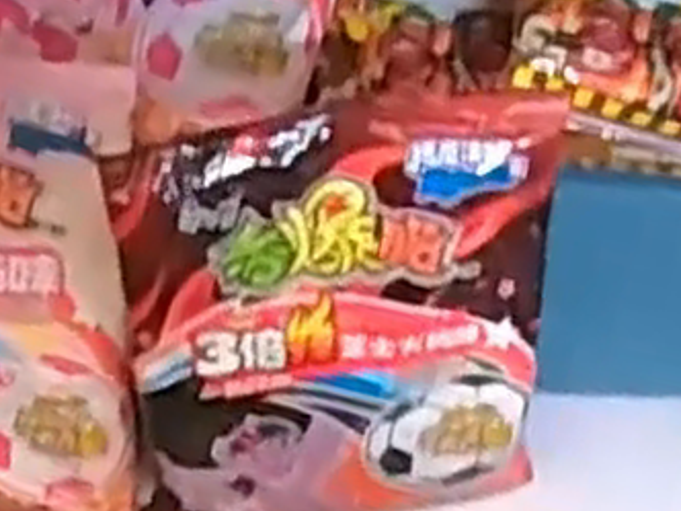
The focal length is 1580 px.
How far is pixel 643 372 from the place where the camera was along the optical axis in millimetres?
594

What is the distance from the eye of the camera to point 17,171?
1.559ft

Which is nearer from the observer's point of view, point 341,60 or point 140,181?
point 140,181

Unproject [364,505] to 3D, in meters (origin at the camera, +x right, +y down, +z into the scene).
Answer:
(0.008, 0.081, 0.517)

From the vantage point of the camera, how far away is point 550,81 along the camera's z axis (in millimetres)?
440

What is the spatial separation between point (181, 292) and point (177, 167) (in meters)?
0.040

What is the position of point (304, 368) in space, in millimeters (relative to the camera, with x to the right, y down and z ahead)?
(-11, 33, 472)

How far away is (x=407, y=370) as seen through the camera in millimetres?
478

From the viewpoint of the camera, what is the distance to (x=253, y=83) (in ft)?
1.547

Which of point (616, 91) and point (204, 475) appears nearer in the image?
point (616, 91)

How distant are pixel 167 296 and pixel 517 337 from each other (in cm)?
10.7

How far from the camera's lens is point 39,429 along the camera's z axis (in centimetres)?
50.5

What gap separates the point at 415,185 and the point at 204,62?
80 mm

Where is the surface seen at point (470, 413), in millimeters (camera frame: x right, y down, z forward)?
(41, 49, 498)

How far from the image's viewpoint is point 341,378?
47.7 centimetres

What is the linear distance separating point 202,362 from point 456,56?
118mm

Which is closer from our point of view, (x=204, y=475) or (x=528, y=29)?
(x=528, y=29)

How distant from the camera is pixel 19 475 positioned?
513 millimetres

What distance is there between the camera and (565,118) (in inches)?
17.43

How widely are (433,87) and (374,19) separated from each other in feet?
0.105

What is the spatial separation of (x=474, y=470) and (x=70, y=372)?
133 millimetres
